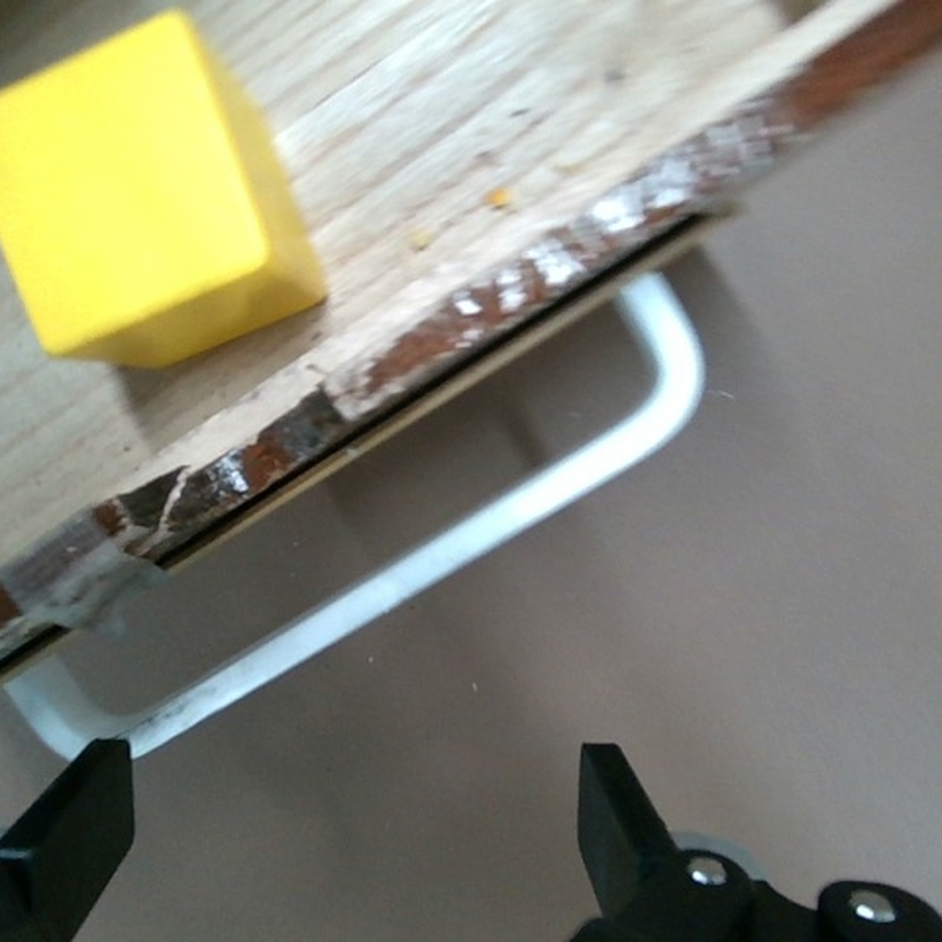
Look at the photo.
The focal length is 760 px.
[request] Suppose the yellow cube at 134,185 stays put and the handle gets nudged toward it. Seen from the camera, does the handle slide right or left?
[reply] left
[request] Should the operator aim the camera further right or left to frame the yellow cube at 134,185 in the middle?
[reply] left
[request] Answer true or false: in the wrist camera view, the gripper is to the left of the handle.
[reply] true
